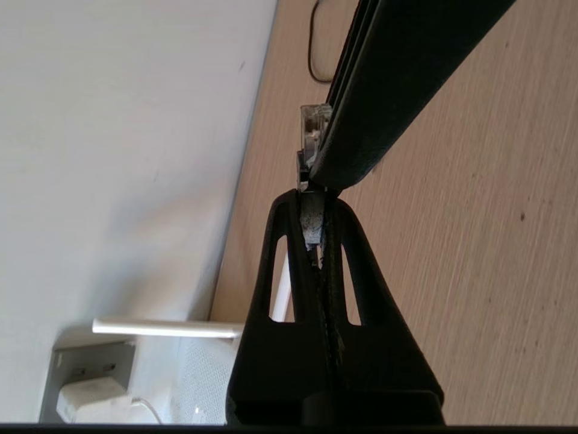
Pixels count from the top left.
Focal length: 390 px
Estimate the distance between the camera and the wall socket seen at (71, 361). (Unit: mm)
Answer: 395 mm
depth from camera for pixel (558, 129)
(Unit: mm)
Answer: 296 mm
What's the front-to-back distance from pixel (576, 208) to the adapter seen at (84, 395), relative to the camera? (Unit: mm)
Answer: 106 mm
How far away does pixel (11, 93) sit from the point where this was shot? (Unit: mm)
Answer: 323 mm
From the camera, how far is pixel (299, 23)? (Unit: mm)
Answer: 485 mm
For the log: distance between the wall socket seen at (71, 361) and the adapter seen at (84, 395)? (Unit: mm)
Answer: 37 mm
How much extra depth does pixel (427, 191) have over pixel (279, 382)? (Unit: mm)
Answer: 277 mm
Tell me the distance from the viewpoint to pixel (26, 144). (Unit: mm)
Answer: 336 mm
